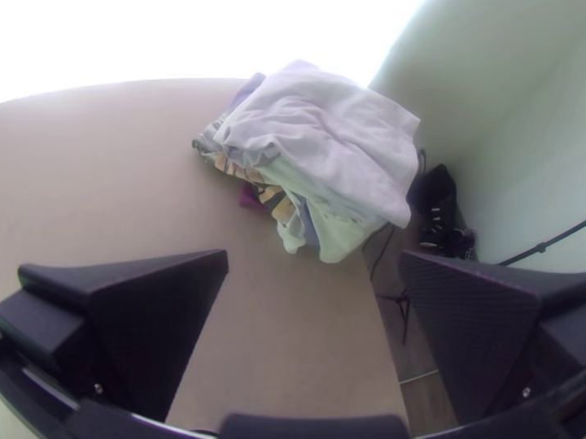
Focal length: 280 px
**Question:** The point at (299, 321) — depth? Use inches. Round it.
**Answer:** approx. 15 in

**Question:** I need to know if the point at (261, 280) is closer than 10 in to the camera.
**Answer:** no

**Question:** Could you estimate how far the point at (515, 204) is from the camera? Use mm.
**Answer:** approx. 1156 mm

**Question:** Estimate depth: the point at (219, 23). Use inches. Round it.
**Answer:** approx. 23 in

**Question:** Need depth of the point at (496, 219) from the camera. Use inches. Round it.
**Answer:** approx. 51 in

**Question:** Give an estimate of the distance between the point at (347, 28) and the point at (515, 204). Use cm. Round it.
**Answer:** approx. 126 cm

